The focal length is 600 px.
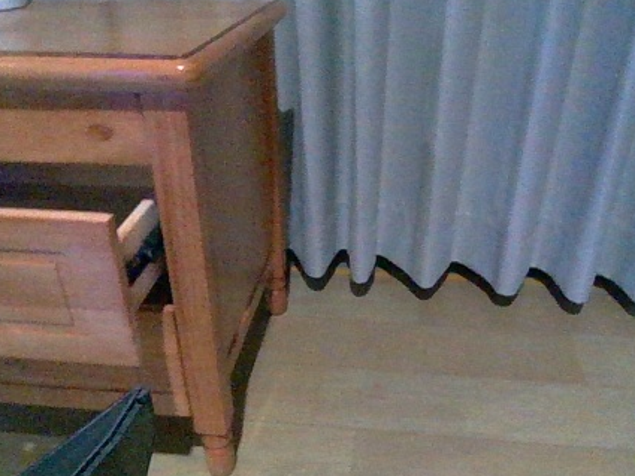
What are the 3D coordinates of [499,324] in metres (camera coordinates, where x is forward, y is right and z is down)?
(1.017, 0.318, 0.151)

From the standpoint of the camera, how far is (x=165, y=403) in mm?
691

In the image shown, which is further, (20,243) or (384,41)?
(384,41)

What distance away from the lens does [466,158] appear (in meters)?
0.99

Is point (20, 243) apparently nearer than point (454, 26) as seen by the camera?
Yes

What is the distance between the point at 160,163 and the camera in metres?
0.54

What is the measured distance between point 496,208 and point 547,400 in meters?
0.34

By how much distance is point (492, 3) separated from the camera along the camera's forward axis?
0.87 meters

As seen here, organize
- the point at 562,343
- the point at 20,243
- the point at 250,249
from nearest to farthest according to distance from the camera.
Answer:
the point at 20,243, the point at 250,249, the point at 562,343

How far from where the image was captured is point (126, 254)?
536 millimetres

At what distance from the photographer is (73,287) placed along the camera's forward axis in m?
0.51

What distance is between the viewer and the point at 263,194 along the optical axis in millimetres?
863

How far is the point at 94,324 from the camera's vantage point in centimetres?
52.3

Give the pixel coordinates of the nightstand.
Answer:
(226, 166)

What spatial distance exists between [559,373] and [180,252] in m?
0.63

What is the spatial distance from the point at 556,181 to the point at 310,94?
43.6cm

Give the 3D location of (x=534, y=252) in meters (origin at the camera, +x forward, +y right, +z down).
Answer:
(1.065, 0.394, 0.027)

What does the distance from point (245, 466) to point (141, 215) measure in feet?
1.23

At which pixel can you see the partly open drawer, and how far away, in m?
(2,272), 0.513 m
